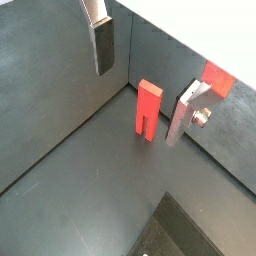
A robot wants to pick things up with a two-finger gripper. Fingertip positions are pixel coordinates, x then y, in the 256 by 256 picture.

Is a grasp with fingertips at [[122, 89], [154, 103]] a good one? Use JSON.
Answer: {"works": false, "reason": "finger_hits_object"}

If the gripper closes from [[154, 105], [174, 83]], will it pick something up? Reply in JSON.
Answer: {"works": false, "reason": "finger_hits_object"}

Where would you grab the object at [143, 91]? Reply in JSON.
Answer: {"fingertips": [[126, 101], [170, 106]]}

